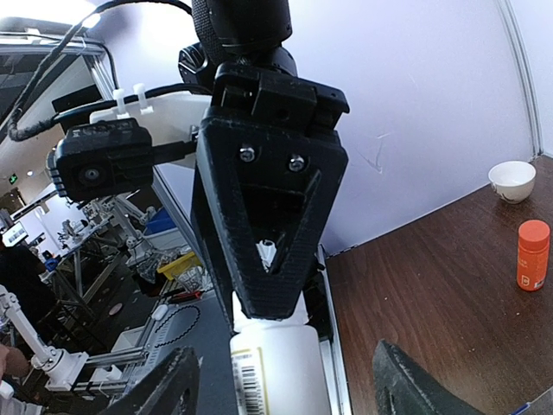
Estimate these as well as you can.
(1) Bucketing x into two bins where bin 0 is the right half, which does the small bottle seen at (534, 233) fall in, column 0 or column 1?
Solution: column 0
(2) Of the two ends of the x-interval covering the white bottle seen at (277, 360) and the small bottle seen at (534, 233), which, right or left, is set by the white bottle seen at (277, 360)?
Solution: left
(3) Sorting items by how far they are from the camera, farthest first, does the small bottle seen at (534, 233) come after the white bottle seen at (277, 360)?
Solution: no
